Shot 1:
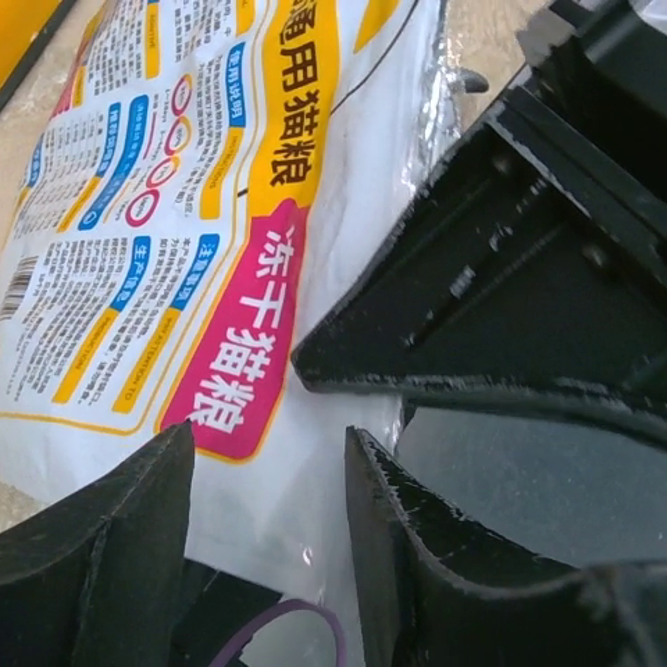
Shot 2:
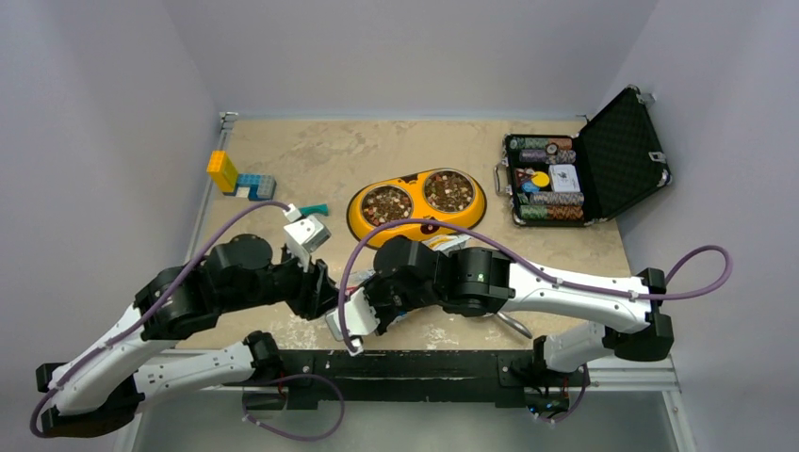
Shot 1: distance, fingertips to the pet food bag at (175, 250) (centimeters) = 9.5
